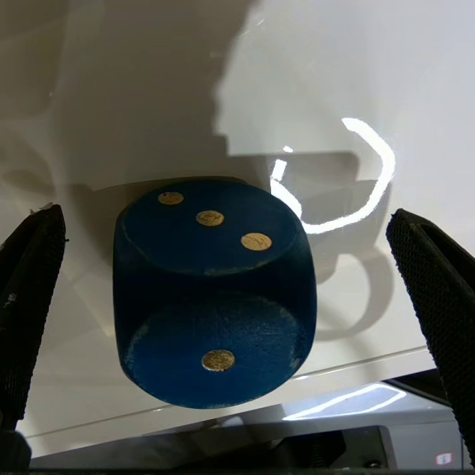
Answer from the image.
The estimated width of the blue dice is 5.0cm.
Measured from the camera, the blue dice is 10.0cm away.
